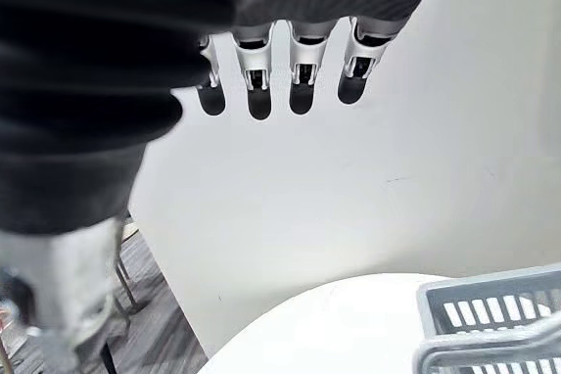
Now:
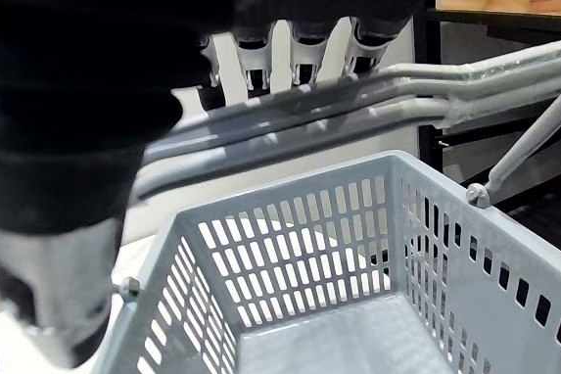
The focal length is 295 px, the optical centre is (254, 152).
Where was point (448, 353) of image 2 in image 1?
out of view
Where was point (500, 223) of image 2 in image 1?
out of view
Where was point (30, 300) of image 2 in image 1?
on the gripper
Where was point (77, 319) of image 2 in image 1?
on the gripper
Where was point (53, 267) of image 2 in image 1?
on the gripper
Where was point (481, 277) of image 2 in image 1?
out of view
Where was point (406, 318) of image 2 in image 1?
out of view
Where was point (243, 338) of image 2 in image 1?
out of view
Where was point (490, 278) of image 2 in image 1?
out of view
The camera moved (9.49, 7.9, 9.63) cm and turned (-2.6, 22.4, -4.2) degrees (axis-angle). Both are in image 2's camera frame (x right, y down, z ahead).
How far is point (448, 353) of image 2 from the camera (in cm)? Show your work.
Same point in image 1: out of view, so can't triangulate
Depth by eye: about 27.4 cm
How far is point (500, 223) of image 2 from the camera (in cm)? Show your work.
Same point in image 1: out of view, so can't triangulate
Depth by eye: about 16.9 cm
